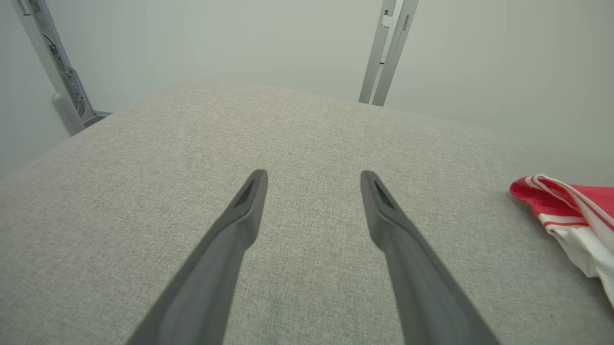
the spot at pixel x=397, y=169 depth: 273 mm
the spot at pixel x=395, y=37 depth: 614 mm
the spot at pixel x=334, y=45 depth: 644 mm
